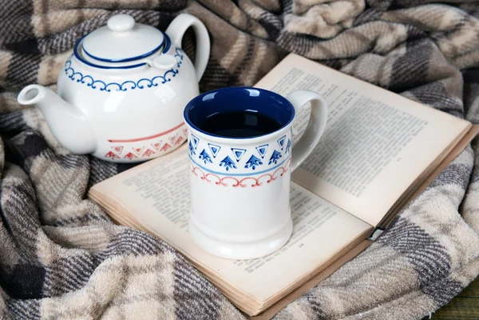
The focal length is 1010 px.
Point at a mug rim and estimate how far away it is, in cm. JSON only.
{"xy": [237, 138], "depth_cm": 75.9}
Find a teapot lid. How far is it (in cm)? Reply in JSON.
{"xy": [122, 40], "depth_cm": 90.8}
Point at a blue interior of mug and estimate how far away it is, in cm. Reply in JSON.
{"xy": [238, 104], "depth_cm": 81.7}
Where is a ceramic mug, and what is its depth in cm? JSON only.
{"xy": [246, 170], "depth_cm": 78.2}
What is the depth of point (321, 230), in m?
0.86
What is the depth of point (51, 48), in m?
1.00
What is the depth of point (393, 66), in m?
1.03
